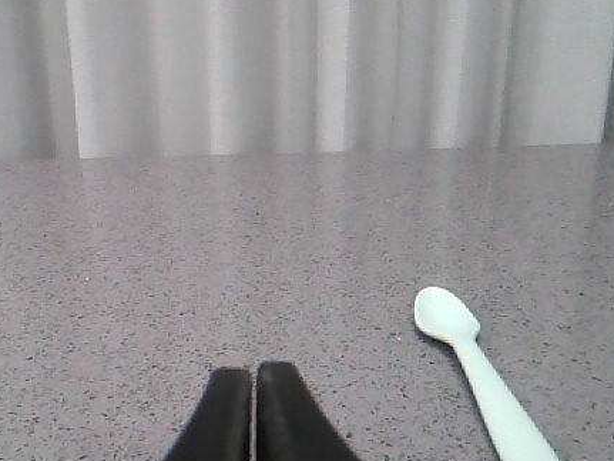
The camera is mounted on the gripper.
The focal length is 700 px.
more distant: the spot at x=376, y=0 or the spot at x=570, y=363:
The spot at x=376, y=0.
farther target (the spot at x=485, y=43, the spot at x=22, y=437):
The spot at x=485, y=43.
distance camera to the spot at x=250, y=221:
22.0 inches.
